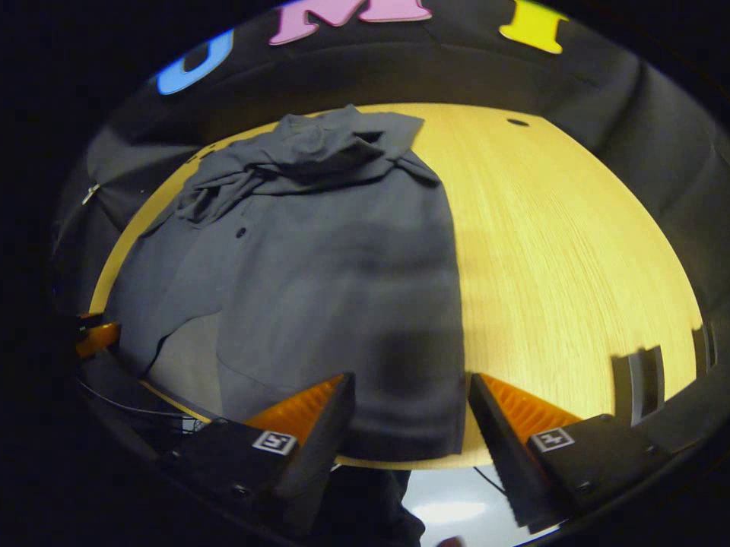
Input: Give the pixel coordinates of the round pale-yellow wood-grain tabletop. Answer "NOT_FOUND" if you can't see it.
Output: (572, 251)
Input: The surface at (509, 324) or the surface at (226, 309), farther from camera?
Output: the surface at (226, 309)
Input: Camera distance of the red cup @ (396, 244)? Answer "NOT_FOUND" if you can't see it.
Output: NOT_FOUND
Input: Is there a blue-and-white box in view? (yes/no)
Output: no
